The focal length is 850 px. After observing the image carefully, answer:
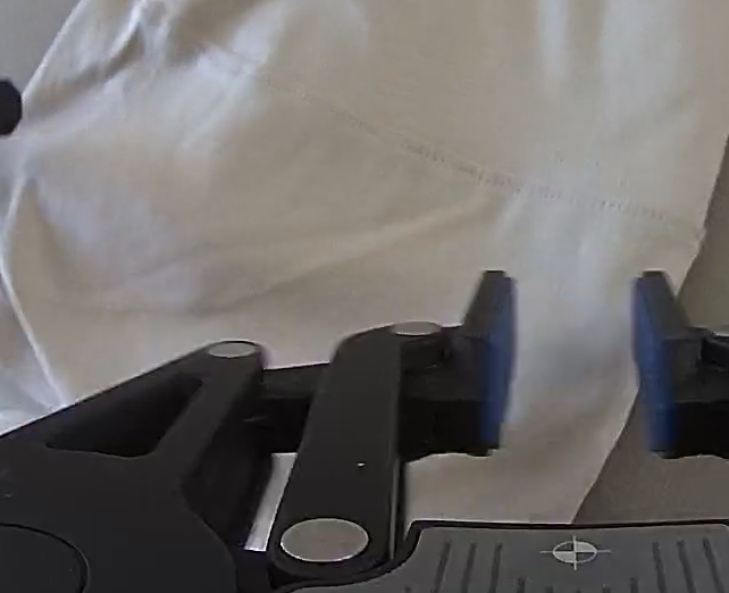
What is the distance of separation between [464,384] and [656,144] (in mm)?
117

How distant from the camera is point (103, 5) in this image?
0.27m

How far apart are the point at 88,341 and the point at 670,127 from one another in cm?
15.7

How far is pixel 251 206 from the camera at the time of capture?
0.23m

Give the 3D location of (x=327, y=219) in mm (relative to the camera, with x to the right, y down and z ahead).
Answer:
(-9, -19, 216)

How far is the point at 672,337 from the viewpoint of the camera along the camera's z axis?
99 mm

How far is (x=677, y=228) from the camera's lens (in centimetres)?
17.5

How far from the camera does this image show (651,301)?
11.4 cm

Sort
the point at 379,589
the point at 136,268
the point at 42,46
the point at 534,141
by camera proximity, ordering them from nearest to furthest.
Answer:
the point at 379,589
the point at 534,141
the point at 136,268
the point at 42,46

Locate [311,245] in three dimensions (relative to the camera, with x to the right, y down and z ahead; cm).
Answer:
(-1.3, -1.2, 21.0)

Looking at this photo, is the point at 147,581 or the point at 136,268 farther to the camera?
the point at 136,268

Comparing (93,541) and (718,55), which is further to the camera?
(718,55)

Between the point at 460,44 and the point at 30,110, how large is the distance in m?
0.16

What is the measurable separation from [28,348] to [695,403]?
0.21m

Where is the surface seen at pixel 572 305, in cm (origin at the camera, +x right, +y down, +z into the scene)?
(4.1, 0.2, 16.7)

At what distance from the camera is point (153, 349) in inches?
8.05

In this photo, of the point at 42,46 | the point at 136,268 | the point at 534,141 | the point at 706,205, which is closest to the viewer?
the point at 706,205

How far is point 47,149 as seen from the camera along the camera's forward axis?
26.6 cm

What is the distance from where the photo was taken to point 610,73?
0.20 metres

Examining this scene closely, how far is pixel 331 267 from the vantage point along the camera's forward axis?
201 mm

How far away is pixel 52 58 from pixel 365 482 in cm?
25.2

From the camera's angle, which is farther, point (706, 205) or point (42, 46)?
point (42, 46)

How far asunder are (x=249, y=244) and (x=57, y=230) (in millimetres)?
77
